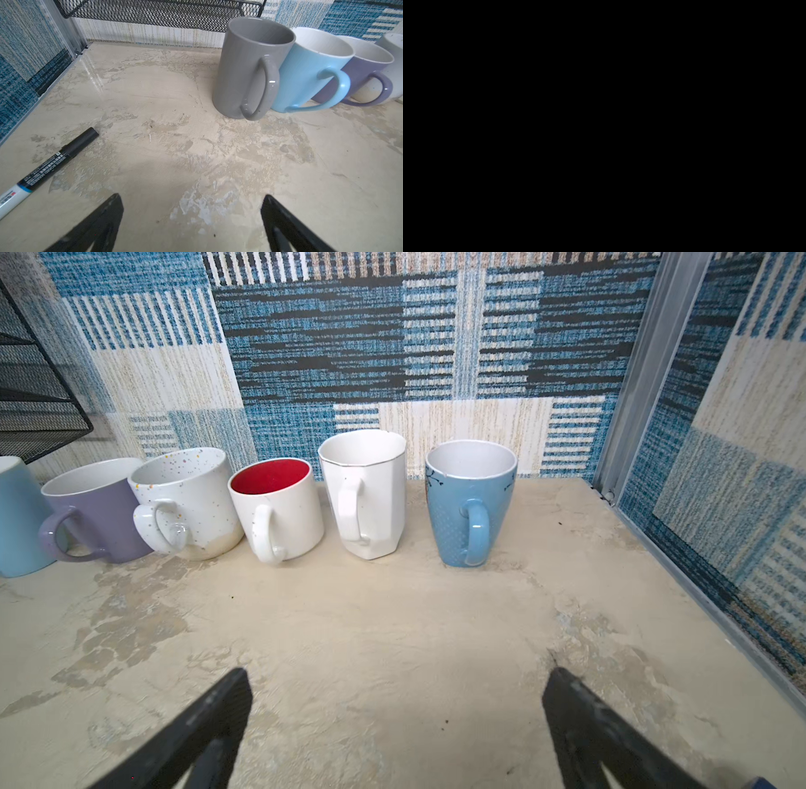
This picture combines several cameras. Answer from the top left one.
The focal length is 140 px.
How far must the end effector move forward until its tips are level with the whiteboard marker at (x=54, y=161) in millimetres?
Answer:
About 64 mm, forward only.
In order to align with the whiteboard marker at (x=54, y=161), should the arm translate left or right?
Answer:
Looks like left.
